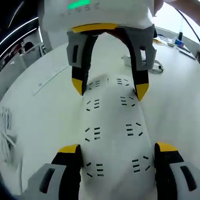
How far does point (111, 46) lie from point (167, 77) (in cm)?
33.0

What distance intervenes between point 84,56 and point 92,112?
3.16 inches

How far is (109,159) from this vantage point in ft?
0.259

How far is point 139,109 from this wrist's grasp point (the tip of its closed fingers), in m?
0.057

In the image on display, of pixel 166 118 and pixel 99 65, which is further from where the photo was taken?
pixel 99 65

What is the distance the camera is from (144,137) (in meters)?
0.092

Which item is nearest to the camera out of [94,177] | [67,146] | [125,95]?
[94,177]

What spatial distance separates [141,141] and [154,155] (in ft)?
0.087

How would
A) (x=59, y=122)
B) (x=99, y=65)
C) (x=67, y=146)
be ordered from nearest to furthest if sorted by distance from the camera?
(x=67, y=146), (x=59, y=122), (x=99, y=65)

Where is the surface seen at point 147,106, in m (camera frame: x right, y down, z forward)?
(0.088, 0.012, 0.148)

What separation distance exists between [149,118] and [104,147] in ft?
0.309

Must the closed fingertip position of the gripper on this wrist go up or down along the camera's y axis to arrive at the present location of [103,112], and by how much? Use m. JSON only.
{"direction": "up", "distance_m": 0.039}

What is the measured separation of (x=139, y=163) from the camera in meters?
0.070

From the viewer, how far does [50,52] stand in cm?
62.0

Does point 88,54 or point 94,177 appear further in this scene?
point 88,54

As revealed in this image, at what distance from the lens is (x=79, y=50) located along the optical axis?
0.103 m

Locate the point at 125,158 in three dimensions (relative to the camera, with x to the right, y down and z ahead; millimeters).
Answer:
(25, 63, 76)

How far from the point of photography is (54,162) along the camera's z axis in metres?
0.063

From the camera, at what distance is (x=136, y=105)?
0.125 metres

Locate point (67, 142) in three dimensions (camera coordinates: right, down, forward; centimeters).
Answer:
(-5.7, 7.0, 13.0)

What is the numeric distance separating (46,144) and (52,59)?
47.6 cm

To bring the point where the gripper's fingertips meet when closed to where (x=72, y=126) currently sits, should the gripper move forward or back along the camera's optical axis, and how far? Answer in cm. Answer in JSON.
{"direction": "forward", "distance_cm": 2.8}

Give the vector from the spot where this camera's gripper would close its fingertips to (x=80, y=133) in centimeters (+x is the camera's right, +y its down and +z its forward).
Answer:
(-5.3, -0.2, 1.8)

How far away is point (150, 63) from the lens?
9.2 cm

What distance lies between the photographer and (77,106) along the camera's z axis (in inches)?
6.88

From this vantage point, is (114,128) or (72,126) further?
(72,126)

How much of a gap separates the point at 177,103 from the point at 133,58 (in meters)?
0.146
